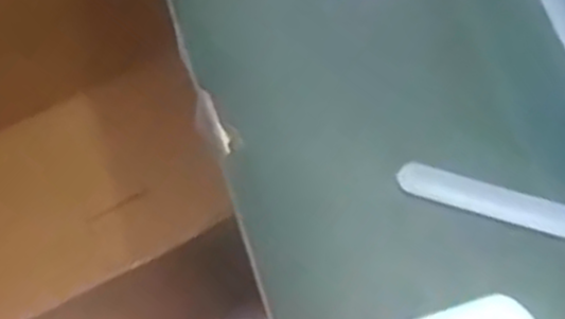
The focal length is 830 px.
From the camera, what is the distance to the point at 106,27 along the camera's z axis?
79.4 centimetres

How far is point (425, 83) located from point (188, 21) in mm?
115

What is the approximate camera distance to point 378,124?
0.384 metres

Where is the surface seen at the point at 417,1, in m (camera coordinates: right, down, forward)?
(0.064, -0.076, 0.401)

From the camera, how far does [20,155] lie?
2.804 feet

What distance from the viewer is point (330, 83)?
39.1 cm

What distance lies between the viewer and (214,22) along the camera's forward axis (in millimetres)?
395

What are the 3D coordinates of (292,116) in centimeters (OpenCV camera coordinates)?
(0.4, -2.0, 38.5)

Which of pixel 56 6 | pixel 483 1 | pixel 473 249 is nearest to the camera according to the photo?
pixel 473 249

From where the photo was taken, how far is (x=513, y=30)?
1.287 ft

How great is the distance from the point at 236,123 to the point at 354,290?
9.2 centimetres

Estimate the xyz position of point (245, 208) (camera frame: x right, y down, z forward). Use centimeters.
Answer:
(-1.6, 2.2, 36.9)

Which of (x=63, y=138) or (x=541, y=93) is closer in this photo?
(x=541, y=93)

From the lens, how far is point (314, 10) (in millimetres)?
399

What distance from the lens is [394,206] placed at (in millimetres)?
369

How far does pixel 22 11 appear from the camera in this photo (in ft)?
2.326

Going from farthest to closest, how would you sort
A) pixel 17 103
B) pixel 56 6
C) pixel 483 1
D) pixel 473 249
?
pixel 17 103
pixel 56 6
pixel 483 1
pixel 473 249

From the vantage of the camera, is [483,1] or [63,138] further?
[63,138]

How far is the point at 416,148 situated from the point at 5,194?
1.980ft

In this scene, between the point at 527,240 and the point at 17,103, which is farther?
the point at 17,103

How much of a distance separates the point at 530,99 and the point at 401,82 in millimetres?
59

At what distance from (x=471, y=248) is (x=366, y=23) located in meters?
0.117
